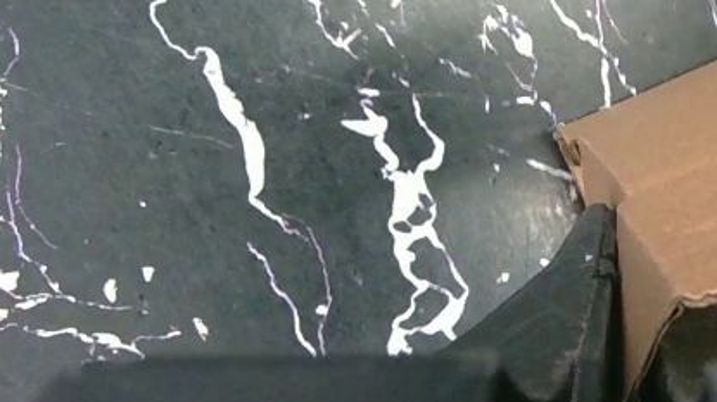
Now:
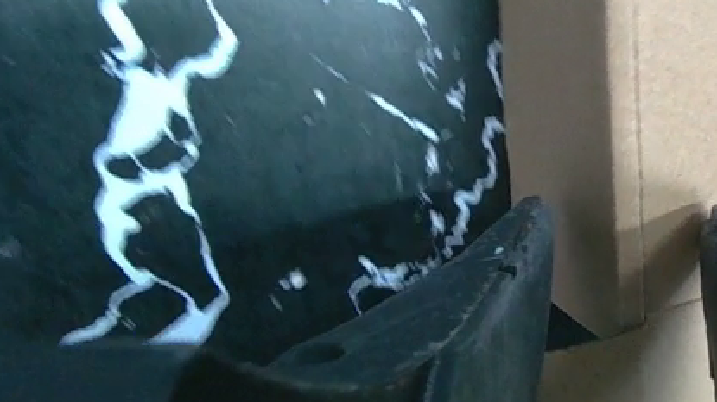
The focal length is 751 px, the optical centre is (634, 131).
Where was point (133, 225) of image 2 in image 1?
[414, 259]
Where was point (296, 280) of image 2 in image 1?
[505, 278]
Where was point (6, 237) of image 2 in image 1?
[357, 273]
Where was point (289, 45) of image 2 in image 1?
[474, 143]
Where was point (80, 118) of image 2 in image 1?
[377, 206]
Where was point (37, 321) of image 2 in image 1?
[379, 315]
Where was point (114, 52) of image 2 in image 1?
[386, 168]
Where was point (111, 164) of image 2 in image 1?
[396, 228]
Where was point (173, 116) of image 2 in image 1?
[421, 196]
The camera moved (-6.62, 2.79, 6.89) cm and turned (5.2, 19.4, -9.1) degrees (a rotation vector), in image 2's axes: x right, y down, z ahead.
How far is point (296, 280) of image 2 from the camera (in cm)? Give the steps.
Match in image 1: (505, 278)
Lens distortion: small
With the camera's turn undone = (505, 278) rotated by (-5.2, -19.4, 9.1) degrees = (176, 327)
Shift in x = 176 - 296 = -120 px
Pixels from centre = 176 - 634 = -458 px
Depth = (focal length * move right - pixels from centre * move ahead) / shift = (751 * (-6.62) - (-458) * 6.89) / (-120) = (-4971.62 - (-3155.62)) / (-120) = -1816 / (-120) = 15.1 cm
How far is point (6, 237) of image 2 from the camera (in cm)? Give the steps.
Match in image 1: (357, 273)
Lens distortion: too large to triangulate
Depth by eye ~ 13.1 cm
